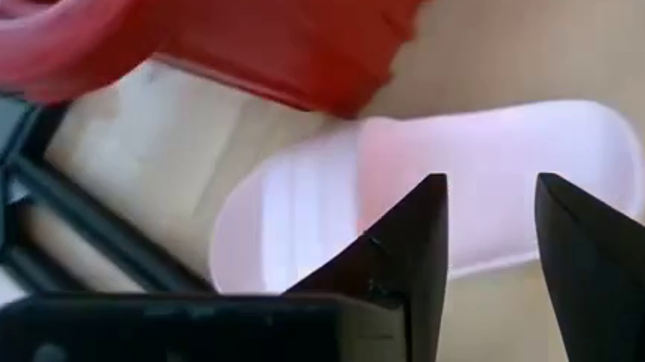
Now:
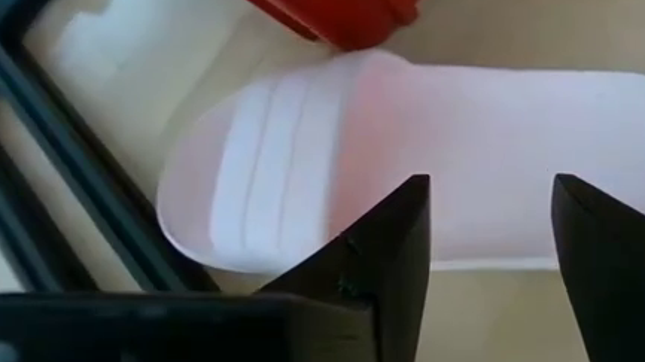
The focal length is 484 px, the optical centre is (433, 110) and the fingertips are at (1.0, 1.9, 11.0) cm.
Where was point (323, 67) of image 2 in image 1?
[329, 136]
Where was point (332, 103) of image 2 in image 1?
[346, 163]
